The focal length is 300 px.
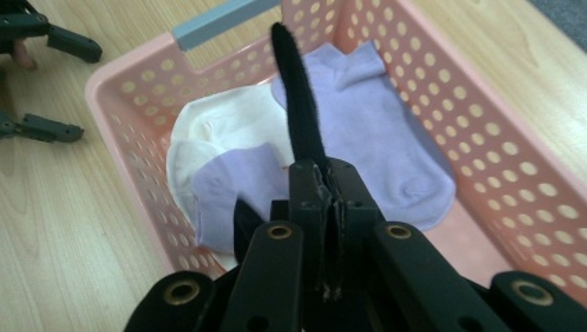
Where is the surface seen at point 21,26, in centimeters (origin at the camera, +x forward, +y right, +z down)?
(24.3, -22.0, -11.2)

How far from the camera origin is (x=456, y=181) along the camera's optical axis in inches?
9.27

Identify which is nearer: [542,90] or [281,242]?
[281,242]

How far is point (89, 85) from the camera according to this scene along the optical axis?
0.607 ft

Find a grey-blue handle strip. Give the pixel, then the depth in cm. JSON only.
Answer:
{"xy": [224, 21], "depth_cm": 20.4}

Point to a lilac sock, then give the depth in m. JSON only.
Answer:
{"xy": [388, 139], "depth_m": 0.247}

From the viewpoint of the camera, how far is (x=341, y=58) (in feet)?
0.865

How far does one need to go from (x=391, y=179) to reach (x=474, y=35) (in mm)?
171

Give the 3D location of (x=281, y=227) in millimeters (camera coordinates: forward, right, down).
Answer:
(74, -3, 15)

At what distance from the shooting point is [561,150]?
0.818 feet

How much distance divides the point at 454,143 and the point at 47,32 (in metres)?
0.347

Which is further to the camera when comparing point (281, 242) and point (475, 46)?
point (475, 46)

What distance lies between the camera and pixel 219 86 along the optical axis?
24.9 cm

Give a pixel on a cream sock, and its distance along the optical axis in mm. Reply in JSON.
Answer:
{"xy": [223, 127], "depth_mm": 255}

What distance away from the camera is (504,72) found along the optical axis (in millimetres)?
272

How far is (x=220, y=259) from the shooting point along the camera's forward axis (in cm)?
22.0

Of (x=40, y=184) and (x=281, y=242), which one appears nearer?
(x=281, y=242)

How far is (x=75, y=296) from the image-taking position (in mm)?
229

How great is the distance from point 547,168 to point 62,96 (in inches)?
14.95

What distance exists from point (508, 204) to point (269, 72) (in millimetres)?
211
